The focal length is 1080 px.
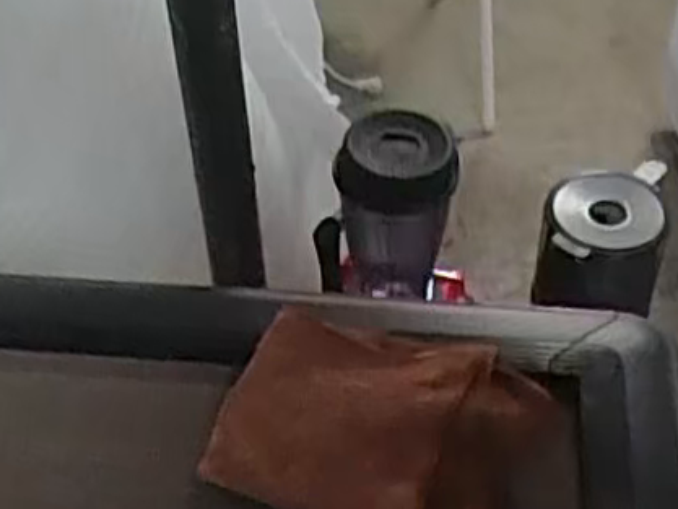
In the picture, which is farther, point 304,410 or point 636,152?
point 636,152

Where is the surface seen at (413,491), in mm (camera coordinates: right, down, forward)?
(42, 134, 607)

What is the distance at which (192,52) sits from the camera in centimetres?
123.1

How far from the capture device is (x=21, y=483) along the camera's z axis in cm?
64.3

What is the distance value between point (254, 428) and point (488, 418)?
13.8 cm

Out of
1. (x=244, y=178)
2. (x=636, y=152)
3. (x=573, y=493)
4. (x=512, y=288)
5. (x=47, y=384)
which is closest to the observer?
(x=573, y=493)

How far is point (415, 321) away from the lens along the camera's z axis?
0.716m

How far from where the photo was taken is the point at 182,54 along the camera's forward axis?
48.30 inches

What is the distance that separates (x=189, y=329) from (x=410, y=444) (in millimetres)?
196

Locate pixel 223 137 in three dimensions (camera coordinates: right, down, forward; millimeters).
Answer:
(-141, -143, 1334)

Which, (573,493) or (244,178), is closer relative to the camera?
(573,493)

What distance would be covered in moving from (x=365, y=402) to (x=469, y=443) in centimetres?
6.5

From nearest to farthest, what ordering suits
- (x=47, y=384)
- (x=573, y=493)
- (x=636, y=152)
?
(x=573, y=493) < (x=47, y=384) < (x=636, y=152)

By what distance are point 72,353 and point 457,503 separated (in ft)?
0.924

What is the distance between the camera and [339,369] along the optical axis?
0.659 m

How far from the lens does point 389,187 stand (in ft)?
4.285

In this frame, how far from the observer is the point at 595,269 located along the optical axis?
1.269 m

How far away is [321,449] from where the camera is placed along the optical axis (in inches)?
24.54

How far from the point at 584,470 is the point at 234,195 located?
0.835 metres

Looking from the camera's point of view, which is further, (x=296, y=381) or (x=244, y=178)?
(x=244, y=178)

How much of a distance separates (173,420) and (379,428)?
0.135 metres

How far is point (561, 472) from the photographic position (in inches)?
24.22

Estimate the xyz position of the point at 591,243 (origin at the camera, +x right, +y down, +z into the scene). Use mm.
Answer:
(295, -13, 1265)
